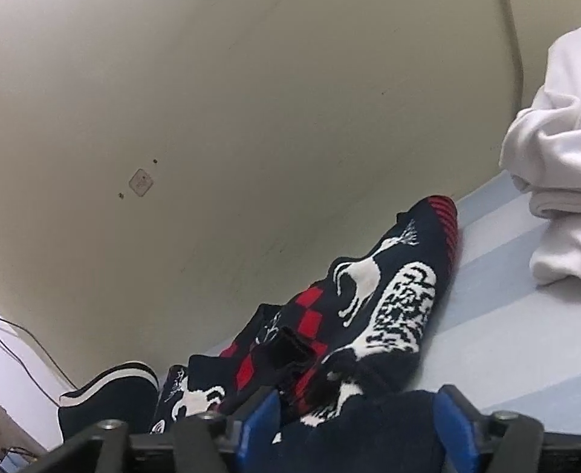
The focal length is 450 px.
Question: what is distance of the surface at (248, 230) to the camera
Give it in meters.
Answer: Approx. 0.413m

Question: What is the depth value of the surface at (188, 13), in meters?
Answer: Approx. 0.344m

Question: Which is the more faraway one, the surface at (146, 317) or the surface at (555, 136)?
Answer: The surface at (146, 317)

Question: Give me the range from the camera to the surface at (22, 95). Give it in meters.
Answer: Approx. 0.441m

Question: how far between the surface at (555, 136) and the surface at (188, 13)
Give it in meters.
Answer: Approx. 0.308m

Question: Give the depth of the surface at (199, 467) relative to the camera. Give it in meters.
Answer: Approx. 0.072m

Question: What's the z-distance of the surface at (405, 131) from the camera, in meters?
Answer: Approx. 0.331m

